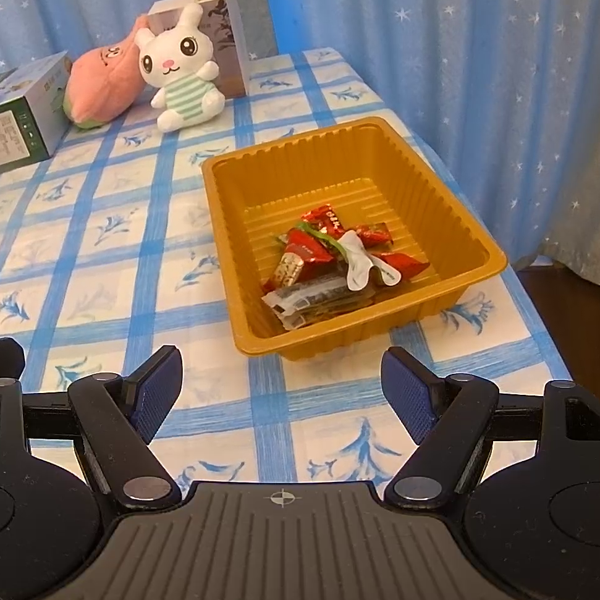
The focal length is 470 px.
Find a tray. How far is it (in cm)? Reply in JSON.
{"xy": [360, 167], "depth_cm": 53.4}
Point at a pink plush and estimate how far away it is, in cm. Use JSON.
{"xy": [105, 83], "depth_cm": 72.5}
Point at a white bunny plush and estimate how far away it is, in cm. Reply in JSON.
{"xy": [175, 60], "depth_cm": 64.2}
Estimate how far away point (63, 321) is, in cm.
44.7
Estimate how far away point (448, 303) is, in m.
0.37
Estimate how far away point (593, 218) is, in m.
1.10
